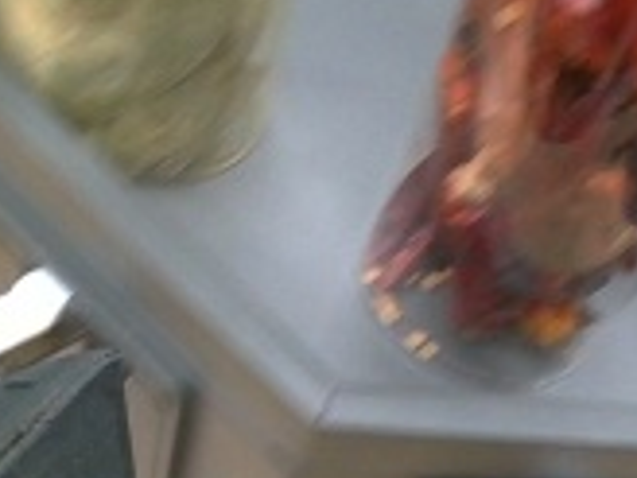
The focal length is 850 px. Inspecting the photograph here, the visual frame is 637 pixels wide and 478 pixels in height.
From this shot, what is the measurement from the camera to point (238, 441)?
18.3 cm

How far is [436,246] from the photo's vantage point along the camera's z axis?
0.18m

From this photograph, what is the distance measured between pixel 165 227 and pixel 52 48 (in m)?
0.05

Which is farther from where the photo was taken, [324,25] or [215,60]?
[324,25]

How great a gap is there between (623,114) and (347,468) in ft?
0.29

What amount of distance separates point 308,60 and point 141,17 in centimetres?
8.1

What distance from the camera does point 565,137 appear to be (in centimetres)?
14.6

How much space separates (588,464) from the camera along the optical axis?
0.17 meters

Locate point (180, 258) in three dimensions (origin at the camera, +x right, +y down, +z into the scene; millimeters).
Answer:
(-27, 4, 174)

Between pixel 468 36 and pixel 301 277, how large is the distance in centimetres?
7.4

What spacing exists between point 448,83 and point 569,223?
3.7 cm

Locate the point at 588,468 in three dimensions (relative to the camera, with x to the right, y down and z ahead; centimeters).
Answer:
(5.9, 5.1, 17.7)

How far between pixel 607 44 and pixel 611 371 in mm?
101

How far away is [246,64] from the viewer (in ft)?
0.68

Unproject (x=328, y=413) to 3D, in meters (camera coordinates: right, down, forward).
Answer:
(0.002, 0.033, 0.157)

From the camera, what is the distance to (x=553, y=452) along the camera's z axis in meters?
0.17

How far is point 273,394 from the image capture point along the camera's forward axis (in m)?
0.16

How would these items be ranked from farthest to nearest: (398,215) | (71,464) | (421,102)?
(421,102), (398,215), (71,464)

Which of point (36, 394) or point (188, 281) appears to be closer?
point (36, 394)

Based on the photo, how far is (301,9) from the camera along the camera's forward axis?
0.28 m

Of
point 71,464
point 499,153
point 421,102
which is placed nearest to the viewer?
point 71,464

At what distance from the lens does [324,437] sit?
15.9 centimetres

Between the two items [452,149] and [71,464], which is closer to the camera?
[71,464]
